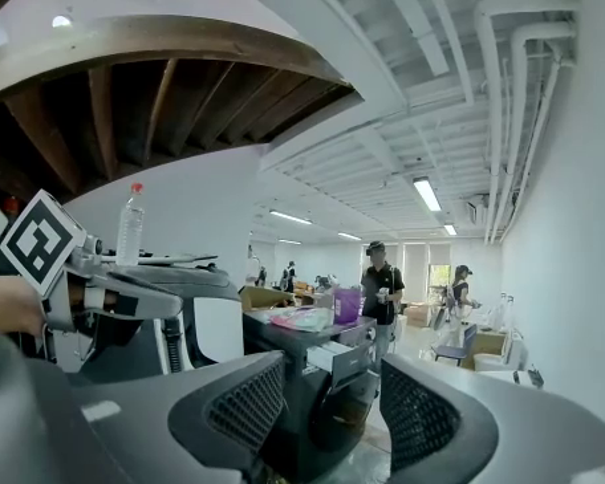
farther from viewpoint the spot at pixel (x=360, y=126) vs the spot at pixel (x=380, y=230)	The spot at pixel (x=380, y=230)
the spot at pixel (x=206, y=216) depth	181 cm
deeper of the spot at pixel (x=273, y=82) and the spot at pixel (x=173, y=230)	The spot at pixel (x=173, y=230)
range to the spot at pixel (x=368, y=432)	100 cm
